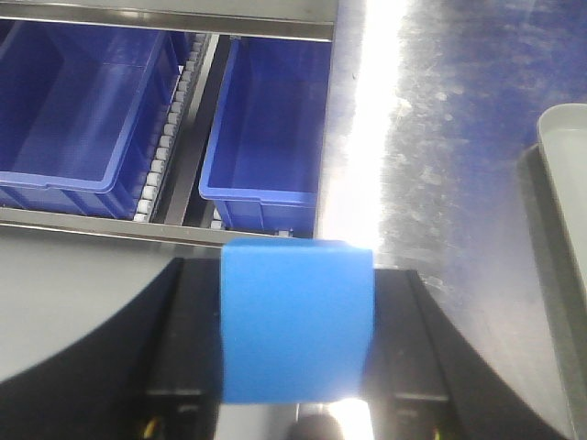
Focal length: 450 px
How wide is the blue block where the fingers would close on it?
1.3 inches
